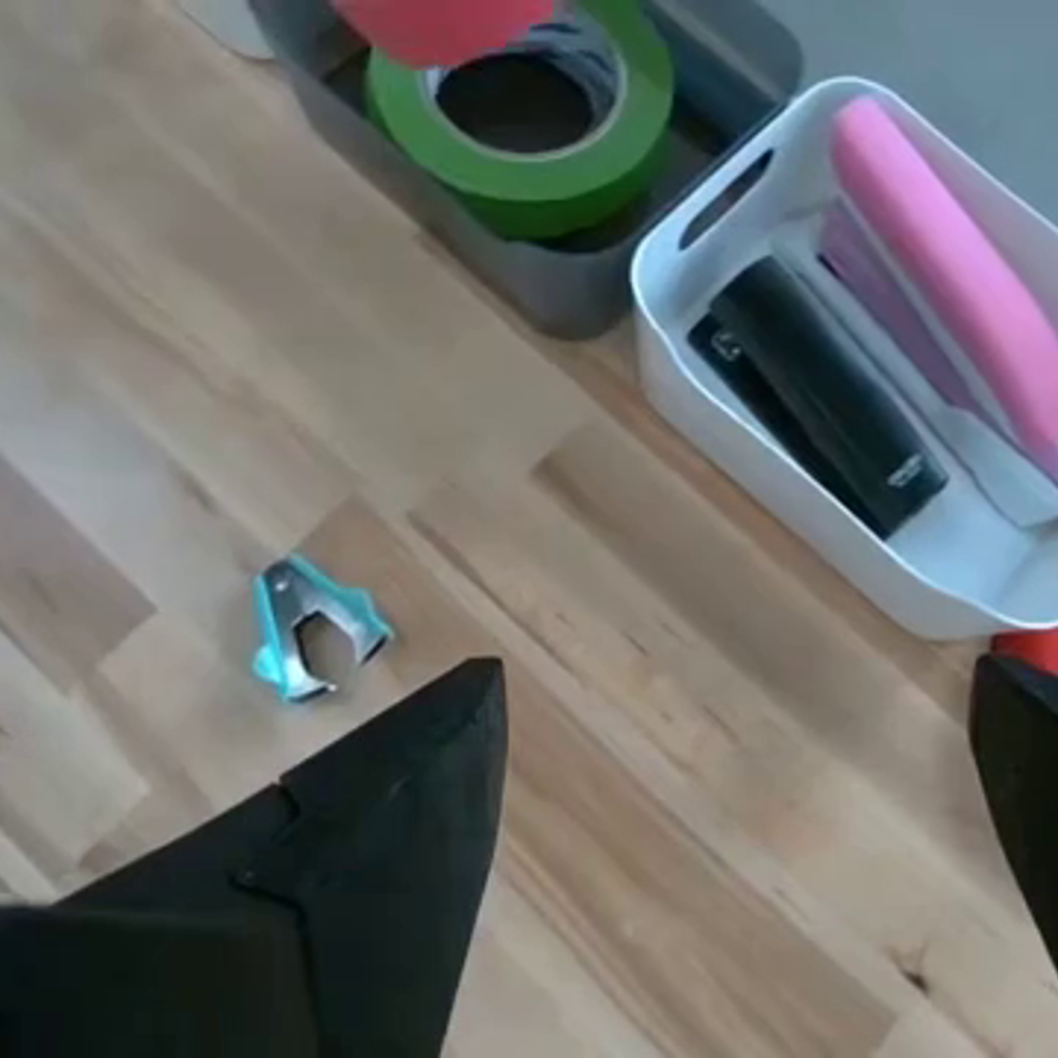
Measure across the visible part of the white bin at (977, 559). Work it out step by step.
Real span: about 14.7 cm
Opposite edges: (784, 518), (1039, 218)
Span in pixels = sqrt((1039 - 784)^2 + (518 - 218)^2) = 394 px
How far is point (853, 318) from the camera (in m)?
0.41
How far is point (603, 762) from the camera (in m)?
0.36
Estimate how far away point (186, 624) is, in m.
0.36
